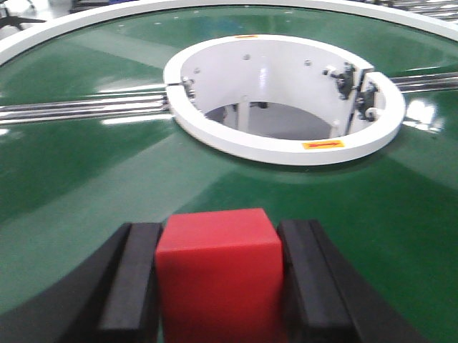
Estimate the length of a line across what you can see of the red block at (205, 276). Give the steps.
Real size ≈ 3.6 cm
Edges: (158, 277), (283, 275)
Apparent size = √((283 − 158)² + (277 − 275)²) = 125 px
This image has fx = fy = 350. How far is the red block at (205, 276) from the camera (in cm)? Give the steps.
Depth = focal length × real size ÷ apparent size = 350 × 3.6 ÷ 125 = 10.1 cm
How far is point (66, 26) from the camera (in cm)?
126.6
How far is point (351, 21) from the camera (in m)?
1.439
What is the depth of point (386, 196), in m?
0.631
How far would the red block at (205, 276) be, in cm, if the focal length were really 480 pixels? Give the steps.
Depth = focal length × real size ÷ apparent size = 480 × 3.6 ÷ 125 = 13.8 cm
